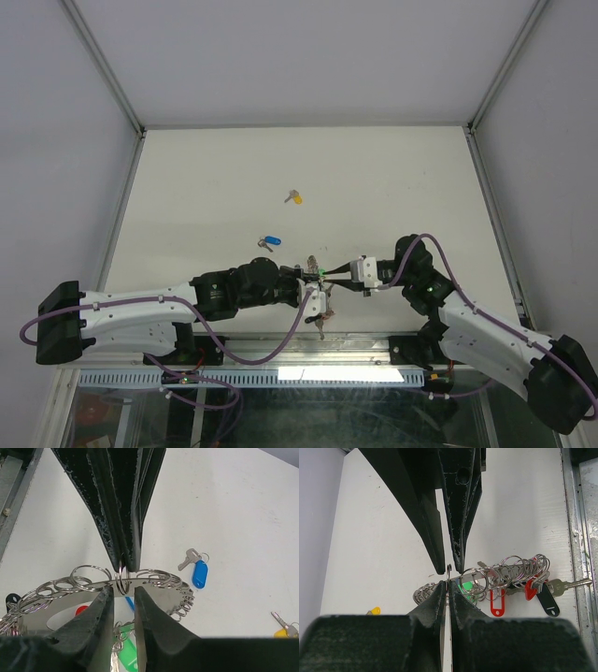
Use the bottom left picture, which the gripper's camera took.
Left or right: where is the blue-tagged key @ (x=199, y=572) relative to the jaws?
Right
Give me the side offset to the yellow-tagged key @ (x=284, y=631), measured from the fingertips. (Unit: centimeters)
24.0cm to the right
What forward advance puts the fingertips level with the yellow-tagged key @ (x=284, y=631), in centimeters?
8.8cm
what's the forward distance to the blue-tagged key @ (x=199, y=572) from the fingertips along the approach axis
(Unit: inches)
5.8in
